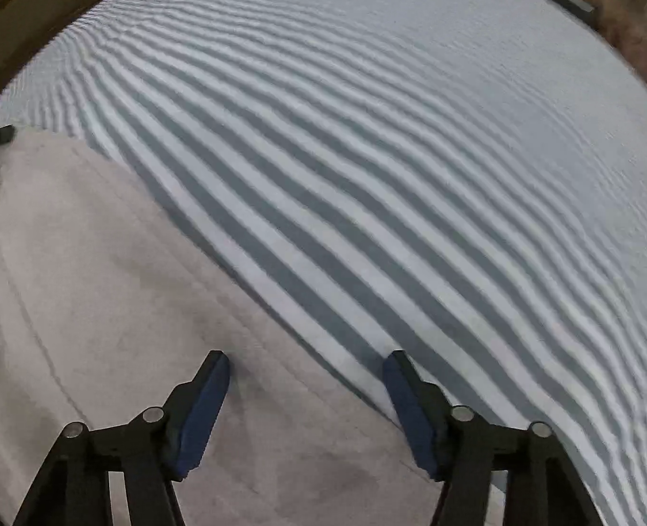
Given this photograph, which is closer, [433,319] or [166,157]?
[433,319]

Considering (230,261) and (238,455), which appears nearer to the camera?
(238,455)

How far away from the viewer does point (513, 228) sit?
0.143 metres

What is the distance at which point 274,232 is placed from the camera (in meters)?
0.144

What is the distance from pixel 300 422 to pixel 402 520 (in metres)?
0.071

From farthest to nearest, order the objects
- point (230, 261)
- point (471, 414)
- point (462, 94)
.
point (462, 94) → point (230, 261) → point (471, 414)

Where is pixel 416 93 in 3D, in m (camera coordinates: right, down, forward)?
(0.067, -0.120, 0.176)

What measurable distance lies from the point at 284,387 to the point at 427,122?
0.173 m

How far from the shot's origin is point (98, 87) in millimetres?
205

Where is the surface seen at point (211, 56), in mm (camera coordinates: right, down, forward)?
(-95, -185, 200)

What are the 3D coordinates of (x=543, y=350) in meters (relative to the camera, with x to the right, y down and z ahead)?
(0.121, 0.045, 0.122)

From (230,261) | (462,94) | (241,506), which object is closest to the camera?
(241,506)

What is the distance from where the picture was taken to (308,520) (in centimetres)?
9.0

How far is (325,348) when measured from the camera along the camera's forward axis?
0.402 feet

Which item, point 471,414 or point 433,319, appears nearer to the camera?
point 471,414

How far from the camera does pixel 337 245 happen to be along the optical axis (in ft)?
0.465

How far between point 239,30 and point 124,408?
321 millimetres

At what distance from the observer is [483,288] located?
13.3cm

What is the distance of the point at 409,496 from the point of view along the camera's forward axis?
9.6 centimetres

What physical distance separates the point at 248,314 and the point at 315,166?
0.087 metres

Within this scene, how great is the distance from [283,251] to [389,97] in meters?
0.129

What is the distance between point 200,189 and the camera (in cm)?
15.2

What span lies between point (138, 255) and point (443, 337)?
156mm
